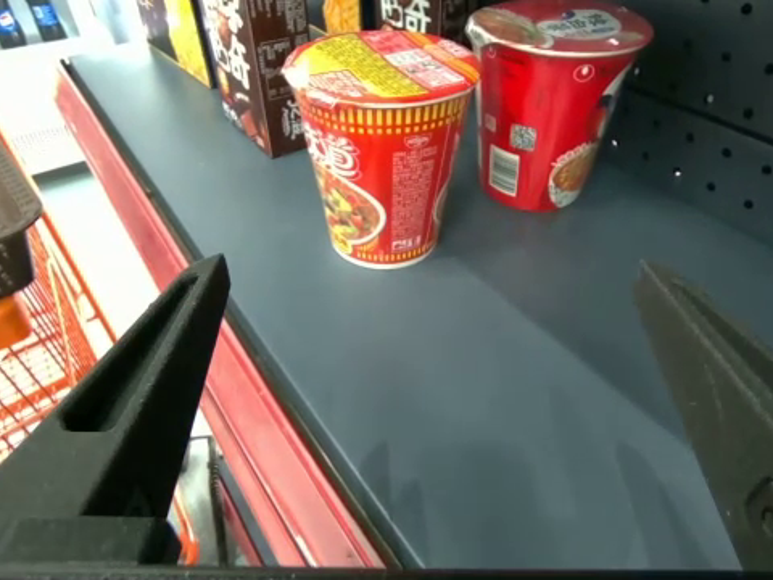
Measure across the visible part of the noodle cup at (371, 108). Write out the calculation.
True size ≈ 12.5 cm
Opposite edges: (336, 249), (391, 32)
Size in the image = √((391 - 336)² + (249 - 32)²) = 224 px
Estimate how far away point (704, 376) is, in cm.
9.6
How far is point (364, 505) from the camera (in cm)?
21.7
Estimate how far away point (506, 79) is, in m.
0.30
